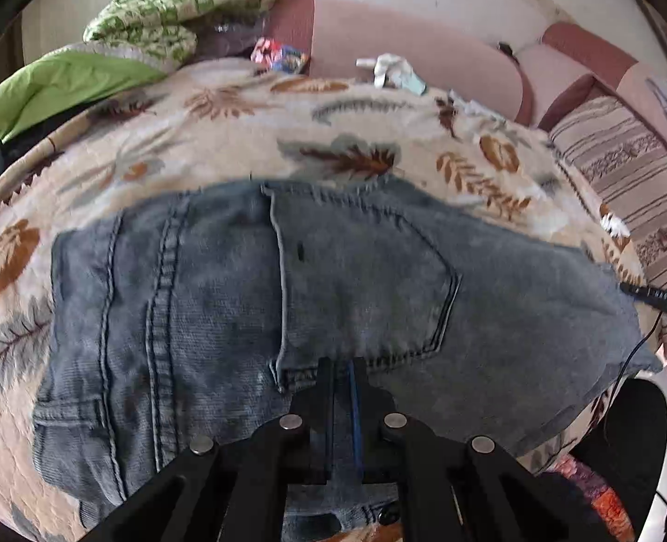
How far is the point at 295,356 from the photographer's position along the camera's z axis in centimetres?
11.9

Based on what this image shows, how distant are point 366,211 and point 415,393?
4.63 inches

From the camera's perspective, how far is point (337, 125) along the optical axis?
34.5 cm

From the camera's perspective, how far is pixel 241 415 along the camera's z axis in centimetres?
10.7

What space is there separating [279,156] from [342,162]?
6.6 centimetres

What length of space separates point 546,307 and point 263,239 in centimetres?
22.9

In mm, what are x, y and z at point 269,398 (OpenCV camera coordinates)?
(-27, 54, 111)

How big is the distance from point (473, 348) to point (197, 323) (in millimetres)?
157

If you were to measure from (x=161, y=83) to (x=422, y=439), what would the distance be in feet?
1.925

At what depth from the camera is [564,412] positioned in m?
0.147

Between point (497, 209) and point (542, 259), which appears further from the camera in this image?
point (497, 209)

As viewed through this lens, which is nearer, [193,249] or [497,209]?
[193,249]

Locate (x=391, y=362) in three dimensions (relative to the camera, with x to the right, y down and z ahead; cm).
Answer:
(3.1, 4.8, 14.1)

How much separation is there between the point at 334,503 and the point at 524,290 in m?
0.208

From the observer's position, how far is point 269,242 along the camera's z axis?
136 millimetres

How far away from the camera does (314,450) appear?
6.5 cm

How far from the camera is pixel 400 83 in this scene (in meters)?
0.536

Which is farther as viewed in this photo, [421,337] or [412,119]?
[412,119]

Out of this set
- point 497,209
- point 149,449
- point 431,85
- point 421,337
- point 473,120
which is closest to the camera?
point 149,449

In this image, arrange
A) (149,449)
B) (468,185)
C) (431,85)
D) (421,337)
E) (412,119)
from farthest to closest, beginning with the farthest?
(431,85), (412,119), (468,185), (421,337), (149,449)

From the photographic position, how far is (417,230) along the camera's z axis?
0.197m

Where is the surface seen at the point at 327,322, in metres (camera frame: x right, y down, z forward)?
(-0.003, 0.024, 0.132)

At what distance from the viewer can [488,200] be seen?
0.291m
